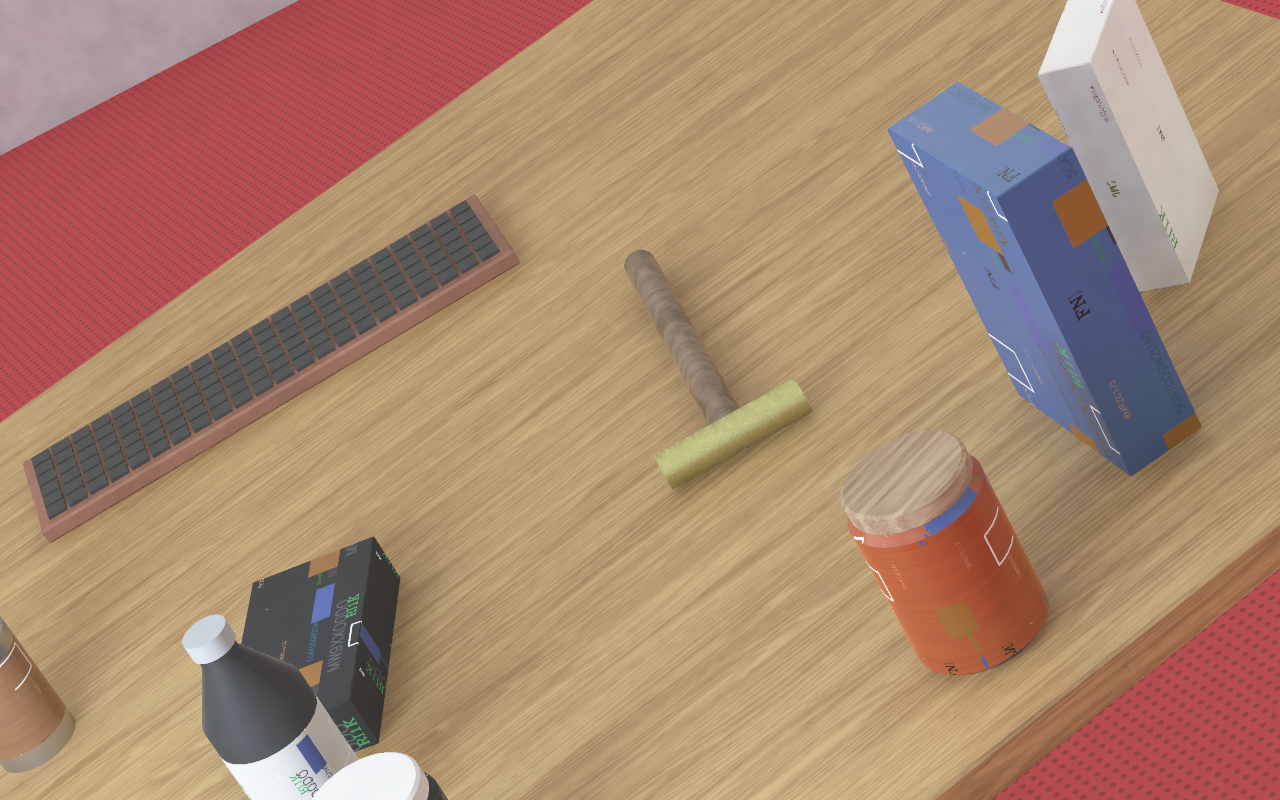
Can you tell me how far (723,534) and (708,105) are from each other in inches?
23.87

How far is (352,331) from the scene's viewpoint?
2.675 metres

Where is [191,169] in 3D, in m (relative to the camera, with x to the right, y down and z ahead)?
(-0.727, -0.374, 5.450)

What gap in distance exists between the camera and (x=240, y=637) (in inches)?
95.05

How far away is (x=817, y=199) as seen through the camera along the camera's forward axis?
2.541 meters

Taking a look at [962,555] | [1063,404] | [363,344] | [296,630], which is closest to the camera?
[962,555]

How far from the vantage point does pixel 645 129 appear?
276.4cm

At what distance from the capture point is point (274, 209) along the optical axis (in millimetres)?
5183

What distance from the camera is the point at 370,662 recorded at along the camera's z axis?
7.429 feet

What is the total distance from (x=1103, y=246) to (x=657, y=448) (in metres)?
0.454

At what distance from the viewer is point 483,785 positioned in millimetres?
2135

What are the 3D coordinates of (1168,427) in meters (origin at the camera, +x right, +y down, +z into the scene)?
(0.327, 0.017, 2.081)

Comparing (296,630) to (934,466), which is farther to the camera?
(296,630)

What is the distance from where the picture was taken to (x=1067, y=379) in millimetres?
2078

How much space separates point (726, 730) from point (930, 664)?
14.2 cm

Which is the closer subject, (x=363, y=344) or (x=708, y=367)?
(x=708, y=367)

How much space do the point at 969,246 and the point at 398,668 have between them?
1.645ft
